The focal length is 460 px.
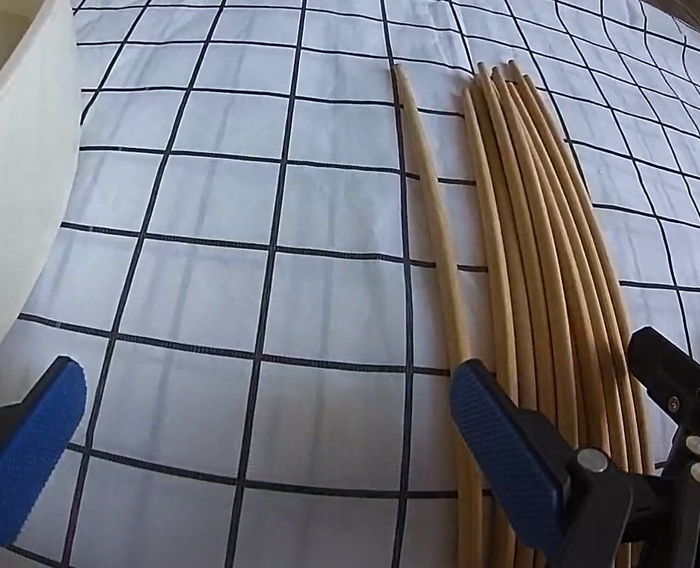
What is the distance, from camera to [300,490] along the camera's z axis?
0.395 ft

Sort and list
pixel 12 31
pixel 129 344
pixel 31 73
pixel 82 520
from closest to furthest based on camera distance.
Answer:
pixel 31 73, pixel 82 520, pixel 129 344, pixel 12 31

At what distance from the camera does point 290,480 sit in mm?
121

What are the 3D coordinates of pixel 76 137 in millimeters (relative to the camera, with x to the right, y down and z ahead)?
(-101, -54, 141)

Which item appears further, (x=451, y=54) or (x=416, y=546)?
(x=451, y=54)

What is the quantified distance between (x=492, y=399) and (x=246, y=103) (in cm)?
15.4

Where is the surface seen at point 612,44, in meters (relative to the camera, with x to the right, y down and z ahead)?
(0.211, -0.170, 0.271)

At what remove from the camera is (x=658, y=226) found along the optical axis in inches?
7.55

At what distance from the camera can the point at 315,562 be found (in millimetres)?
112

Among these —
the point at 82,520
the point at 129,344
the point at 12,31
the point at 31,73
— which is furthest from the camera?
the point at 12,31

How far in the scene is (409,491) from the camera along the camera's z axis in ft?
0.410

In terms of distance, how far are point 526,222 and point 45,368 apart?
0.580 ft

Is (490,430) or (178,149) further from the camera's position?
(178,149)

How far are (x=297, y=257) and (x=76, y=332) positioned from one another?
0.078 m

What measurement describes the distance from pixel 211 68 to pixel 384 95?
0.082m

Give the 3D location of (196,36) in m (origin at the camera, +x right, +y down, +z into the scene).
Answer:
(-0.075, -0.127, 0.199)

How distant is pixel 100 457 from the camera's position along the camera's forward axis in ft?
0.370

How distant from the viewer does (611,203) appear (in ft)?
0.628

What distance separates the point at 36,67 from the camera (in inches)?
3.22

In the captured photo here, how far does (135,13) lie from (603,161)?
0.269m

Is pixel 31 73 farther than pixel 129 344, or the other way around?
pixel 129 344

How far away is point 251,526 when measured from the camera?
113 millimetres

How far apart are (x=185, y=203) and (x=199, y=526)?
111 millimetres
